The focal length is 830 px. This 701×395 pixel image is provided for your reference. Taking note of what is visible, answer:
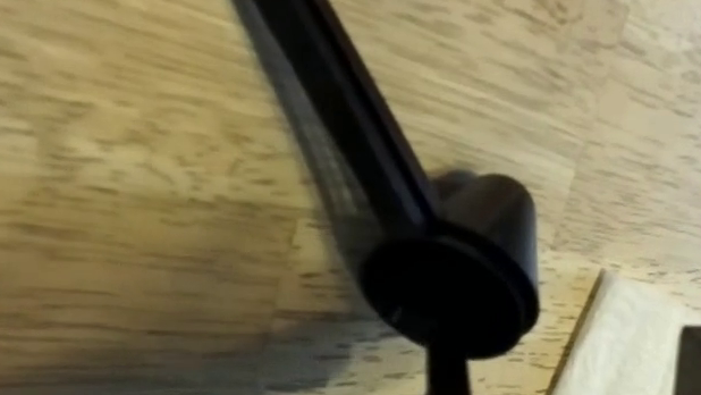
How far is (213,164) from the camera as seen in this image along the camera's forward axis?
14.4cm

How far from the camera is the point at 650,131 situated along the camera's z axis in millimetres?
222

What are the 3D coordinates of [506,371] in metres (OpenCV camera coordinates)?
(0.041, 0.045, 0.211)

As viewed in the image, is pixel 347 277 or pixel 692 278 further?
pixel 692 278

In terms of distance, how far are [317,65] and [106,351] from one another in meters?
0.059

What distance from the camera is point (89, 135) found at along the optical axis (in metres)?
0.130

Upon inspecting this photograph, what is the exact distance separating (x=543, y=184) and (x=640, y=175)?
4.2 centimetres

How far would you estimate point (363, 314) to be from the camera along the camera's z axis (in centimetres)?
17.4

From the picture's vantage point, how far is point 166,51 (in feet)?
0.440

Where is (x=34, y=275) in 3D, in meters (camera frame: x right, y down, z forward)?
(-0.048, 0.012, 0.130)

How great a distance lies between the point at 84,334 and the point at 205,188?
0.031 meters

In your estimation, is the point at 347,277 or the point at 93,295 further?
the point at 347,277

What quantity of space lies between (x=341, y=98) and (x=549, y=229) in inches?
3.39

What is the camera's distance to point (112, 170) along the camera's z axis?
0.134m

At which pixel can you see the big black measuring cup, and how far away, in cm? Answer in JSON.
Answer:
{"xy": [370, 135], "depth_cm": 14.6}

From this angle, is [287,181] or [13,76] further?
[287,181]

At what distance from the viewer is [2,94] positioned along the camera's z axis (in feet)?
0.400

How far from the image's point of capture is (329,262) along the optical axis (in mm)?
165
